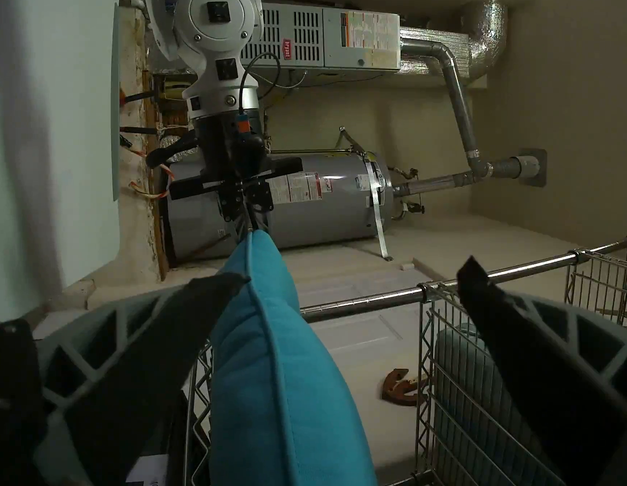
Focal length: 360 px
**Which of the two, the surface at x=51, y=52 or the surface at x=315, y=231, is further from the camera?**
surface at x=315, y=231

**How much deeper does the surface at x=498, y=226 sit in the image than the surface at x=170, y=179? In m, please. Leave out the unit.**
0.82

**Compare the depth of the surface at x=373, y=344 and the surface at x=451, y=185. Which is farther?**
surface at x=451, y=185

